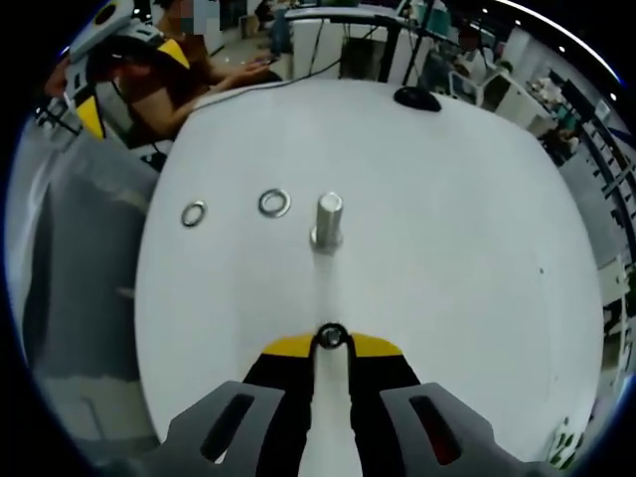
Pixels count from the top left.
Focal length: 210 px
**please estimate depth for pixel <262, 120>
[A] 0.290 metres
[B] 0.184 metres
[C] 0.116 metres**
A

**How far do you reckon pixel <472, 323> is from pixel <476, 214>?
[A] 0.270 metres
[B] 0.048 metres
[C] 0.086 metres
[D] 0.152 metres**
D

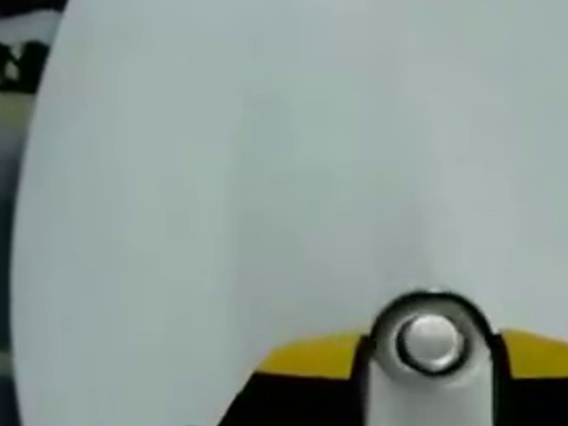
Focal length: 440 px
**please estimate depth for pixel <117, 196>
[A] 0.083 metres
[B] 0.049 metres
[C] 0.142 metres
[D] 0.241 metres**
D

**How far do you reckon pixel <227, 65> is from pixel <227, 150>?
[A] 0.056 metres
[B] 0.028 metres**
A

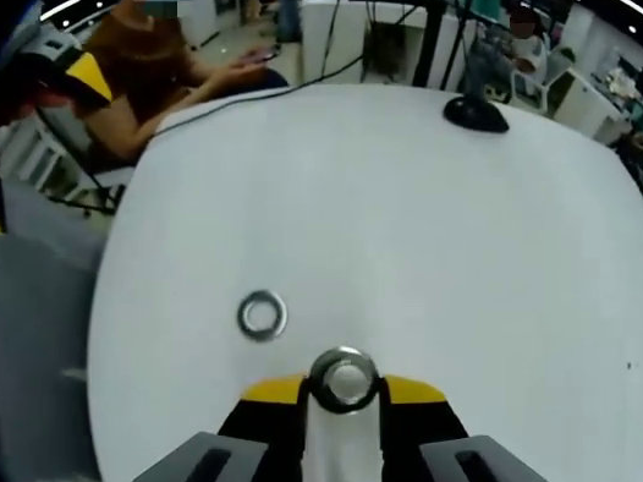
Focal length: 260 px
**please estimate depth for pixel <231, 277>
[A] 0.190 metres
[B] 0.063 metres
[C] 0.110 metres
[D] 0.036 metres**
A

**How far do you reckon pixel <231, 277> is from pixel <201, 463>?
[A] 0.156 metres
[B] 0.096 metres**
A

